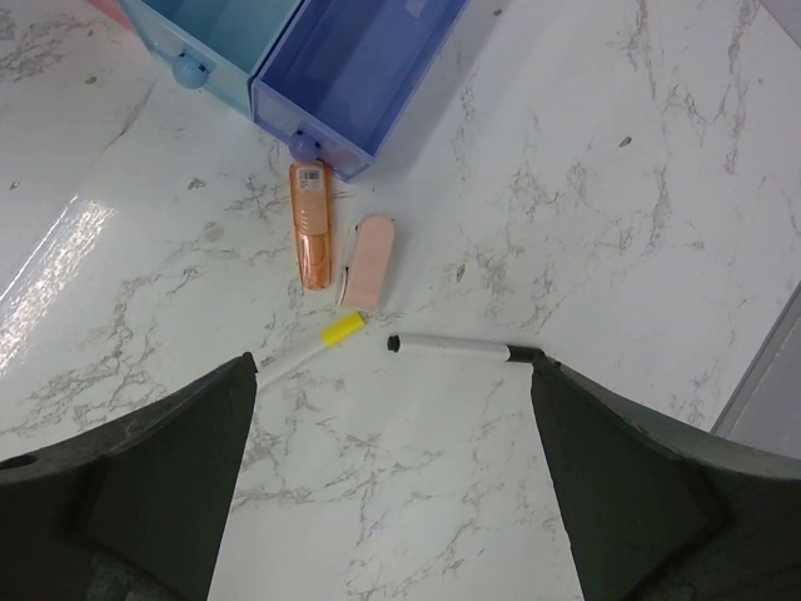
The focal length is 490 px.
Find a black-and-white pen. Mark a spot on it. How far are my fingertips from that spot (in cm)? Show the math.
Where the fingertips would meet: pixel (391, 370), depth ≈ 14.9 cm
Black-and-white pen: pixel (402, 343), depth ≈ 34.9 cm
Forward = object depth - fingertip depth = 34.9 - 14.9 = 20.0 cm
Right of the fingertips ≈ 0.5 cm
Down from the fingertips ≈ 0.9 cm
Total distance = sqrt(forward^2 + right^2 + down^2) = sqrt(20.0^2 + 0.5^2 + 0.9^2) = 20.0 cm
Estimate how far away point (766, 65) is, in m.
0.418
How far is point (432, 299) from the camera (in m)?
0.360
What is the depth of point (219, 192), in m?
0.320
